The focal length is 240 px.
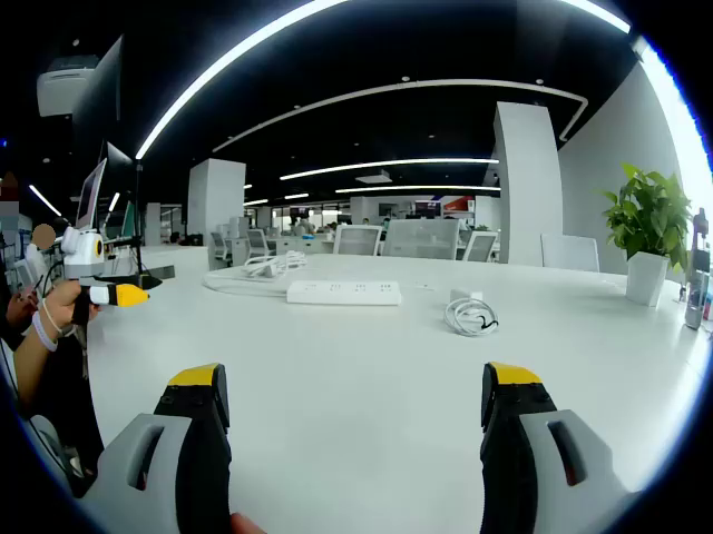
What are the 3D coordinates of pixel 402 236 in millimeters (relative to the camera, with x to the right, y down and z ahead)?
(274, -169, 1337)

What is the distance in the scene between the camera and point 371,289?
41.3 cm

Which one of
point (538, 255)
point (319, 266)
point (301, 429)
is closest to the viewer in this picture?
point (301, 429)

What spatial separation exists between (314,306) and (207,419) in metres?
0.352

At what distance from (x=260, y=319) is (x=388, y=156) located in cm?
456.9

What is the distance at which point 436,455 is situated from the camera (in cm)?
10.4

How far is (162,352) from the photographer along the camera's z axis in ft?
0.633

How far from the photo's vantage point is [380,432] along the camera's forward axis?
131 mm

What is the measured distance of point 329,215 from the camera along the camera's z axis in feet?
15.094

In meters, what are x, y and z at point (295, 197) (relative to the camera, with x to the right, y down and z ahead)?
(-1.231, -1.409, 4.614)

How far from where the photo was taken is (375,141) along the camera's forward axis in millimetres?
3739

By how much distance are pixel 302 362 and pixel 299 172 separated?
4879 millimetres

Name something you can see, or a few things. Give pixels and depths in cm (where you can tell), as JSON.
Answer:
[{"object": "strip", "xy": [343, 293], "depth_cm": 40.5}, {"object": "coiled cable", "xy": [469, 315]}, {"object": "bottle", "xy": [697, 293]}, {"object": "potted green plant", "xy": [650, 228]}]

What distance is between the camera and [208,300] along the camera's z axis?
401 mm

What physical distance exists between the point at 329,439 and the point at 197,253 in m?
2.289

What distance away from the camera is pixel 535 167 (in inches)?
72.85

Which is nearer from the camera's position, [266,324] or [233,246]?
[266,324]

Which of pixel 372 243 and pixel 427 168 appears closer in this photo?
pixel 372 243
